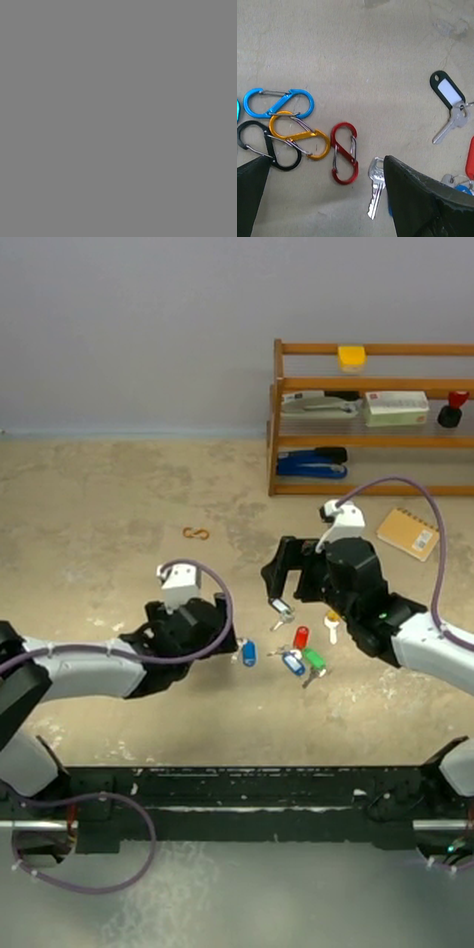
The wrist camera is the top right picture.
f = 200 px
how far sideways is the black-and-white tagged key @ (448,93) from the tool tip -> The arm's lateral step to align the jaws with the black-and-white tagged key @ (448,93) is 0.120 m right.
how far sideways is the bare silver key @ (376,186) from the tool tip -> The arm's lateral step to align the jaws with the bare silver key @ (376,186) is 0.043 m right.
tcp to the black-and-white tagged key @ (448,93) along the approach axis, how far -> The approach-axis offset between the TCP and the black-and-white tagged key @ (448,93) is 0.076 m.
